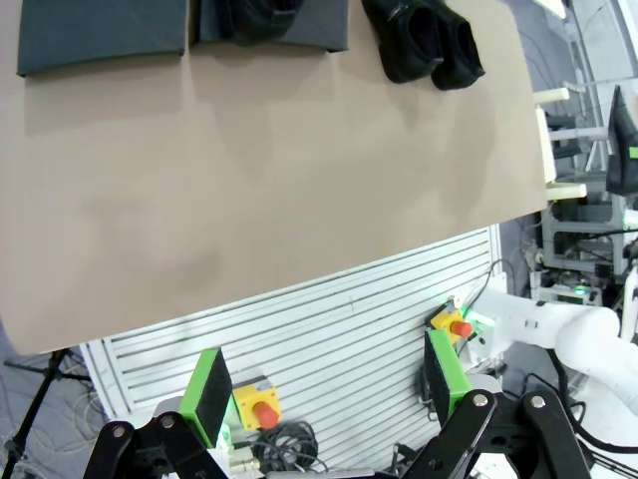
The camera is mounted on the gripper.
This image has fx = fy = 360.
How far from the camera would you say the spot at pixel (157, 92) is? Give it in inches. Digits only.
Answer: 16.2
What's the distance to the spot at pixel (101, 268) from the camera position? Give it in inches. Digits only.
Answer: 15.6
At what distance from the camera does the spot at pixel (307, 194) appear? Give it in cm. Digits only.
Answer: 52.9
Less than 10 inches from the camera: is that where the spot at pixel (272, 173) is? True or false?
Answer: false
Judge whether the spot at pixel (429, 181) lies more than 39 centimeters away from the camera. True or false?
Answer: true
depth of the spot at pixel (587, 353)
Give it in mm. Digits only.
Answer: 575
